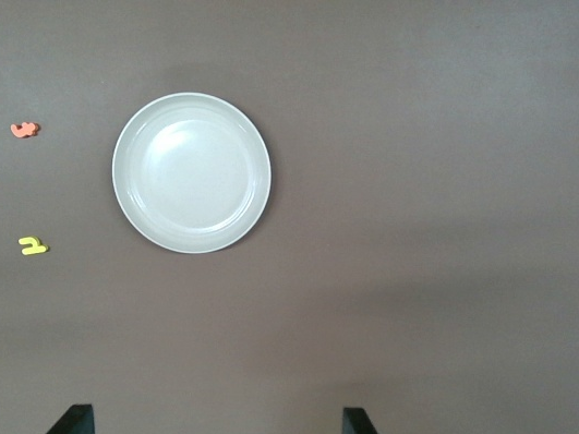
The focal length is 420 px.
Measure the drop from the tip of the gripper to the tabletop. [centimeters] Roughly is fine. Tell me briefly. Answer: I'd estimate 42 centimeters.
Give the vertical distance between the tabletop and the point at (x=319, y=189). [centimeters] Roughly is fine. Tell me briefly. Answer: Its height is 0 centimeters.
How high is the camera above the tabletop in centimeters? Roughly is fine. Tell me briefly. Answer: It's 56 centimeters up.
